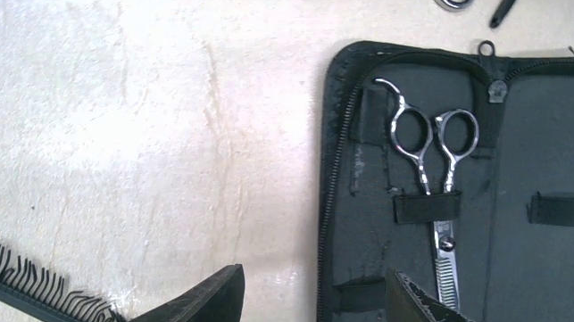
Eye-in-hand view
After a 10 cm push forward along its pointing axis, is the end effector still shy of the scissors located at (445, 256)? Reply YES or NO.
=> NO
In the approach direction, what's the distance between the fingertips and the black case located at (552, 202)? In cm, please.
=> ~8.0 cm
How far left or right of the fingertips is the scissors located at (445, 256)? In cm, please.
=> Right: 7.3 cm
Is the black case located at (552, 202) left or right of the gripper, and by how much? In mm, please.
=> Right: 143 mm
